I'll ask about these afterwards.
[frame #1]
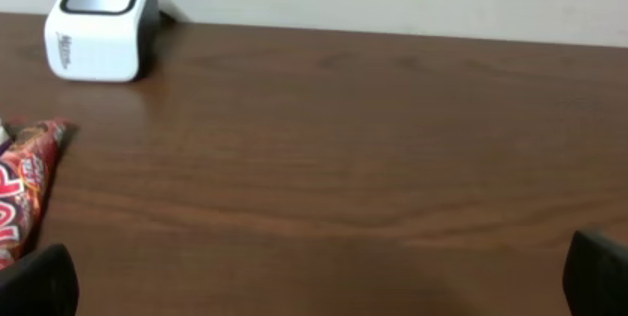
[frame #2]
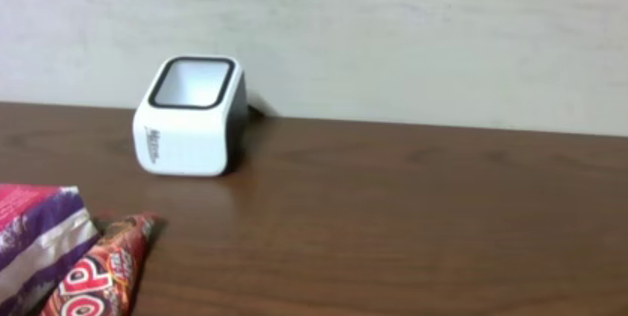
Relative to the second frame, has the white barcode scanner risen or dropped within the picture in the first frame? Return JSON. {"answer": "risen"}
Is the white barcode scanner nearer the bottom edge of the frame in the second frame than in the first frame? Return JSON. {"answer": "yes"}
